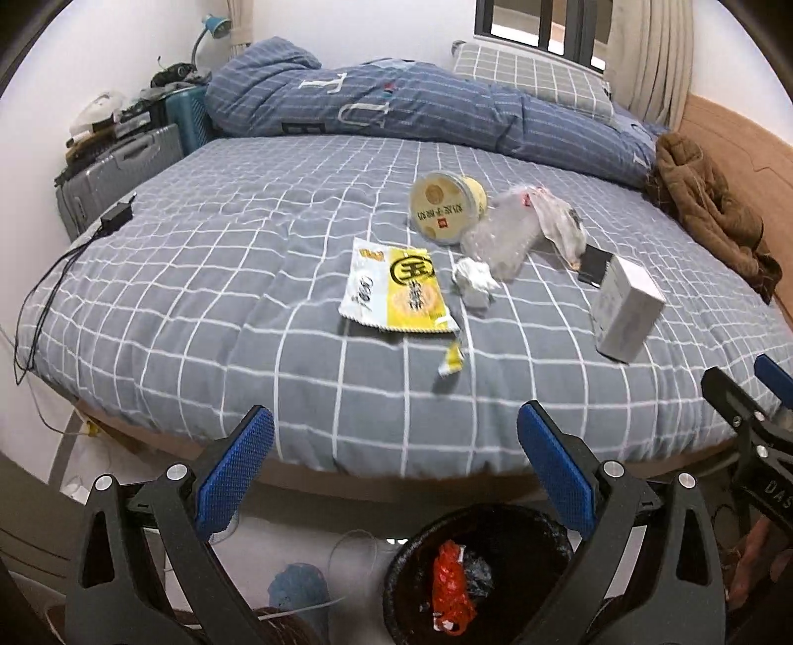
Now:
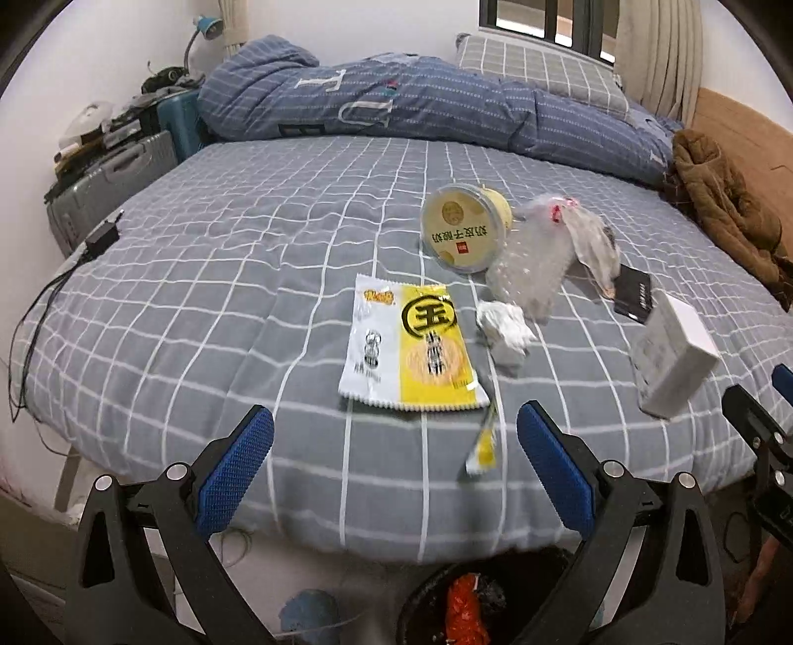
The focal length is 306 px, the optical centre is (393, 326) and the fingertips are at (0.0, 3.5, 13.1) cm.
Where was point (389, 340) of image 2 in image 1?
[379, 284]
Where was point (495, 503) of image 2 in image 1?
[467, 416]
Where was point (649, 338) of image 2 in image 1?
[603, 294]
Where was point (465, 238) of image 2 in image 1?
[444, 215]
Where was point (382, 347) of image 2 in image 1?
[373, 289]
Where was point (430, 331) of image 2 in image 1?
[413, 280]
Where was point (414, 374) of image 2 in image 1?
[398, 309]
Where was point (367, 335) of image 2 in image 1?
[361, 280]
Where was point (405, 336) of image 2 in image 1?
[392, 283]
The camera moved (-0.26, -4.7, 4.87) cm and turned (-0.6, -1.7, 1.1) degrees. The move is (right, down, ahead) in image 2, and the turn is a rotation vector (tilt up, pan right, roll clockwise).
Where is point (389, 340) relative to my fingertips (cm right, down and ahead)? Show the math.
Same point in image 1: (379, 284)
Lens distortion: small
With the camera's turn undone = (379, 284) rotated by (0.6, 1.7, -1.1) degrees = (387, 281)
Parallax in y = 281 − 340 = -59 px
Pixels from centre = 281 − 326 = -45 px
Depth = (focal length × move down − pixels from centre × move ahead) ÷ parallax = (306 × (-4.7) − (-45) × 4.87) ÷ (-59) = (-1438.2 − (-219.15)) ÷ (-59) = -1219.05 ÷ (-59) = 20.7 cm
Right of the camera = (x − centre x) × depth ÷ focal length = (389 − 393) × 20.7 ÷ 306 = -0.3 cm
Down from the camera = (y − centre y) × depth ÷ focal length = (340 − 326) × 20.7 ÷ 306 = 0.9 cm
Offset = (right, down, depth) − fingertips = (-0.3, 0.9, 20.7) − (0.0, 3.5, 13.1) = (-0.3, -2.6, 7.6) cm
Would closing now pinch that exact spot? no
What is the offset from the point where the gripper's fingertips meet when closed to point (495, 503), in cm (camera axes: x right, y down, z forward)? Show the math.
Same point in image 1: (467, 416)
Lens distortion: too large to triangulate
Depth ≈ 15.3 cm
Right of the camera ≈ 6.1 cm
Down from the camera ≈ 10.6 cm
Offset = (right, down, depth) − fingertips = (6.1, 10.6, 15.3) − (0.0, 3.5, 13.1) = (6.1, 7.1, 2.2) cm
Would closing now pinch that exact spot? no
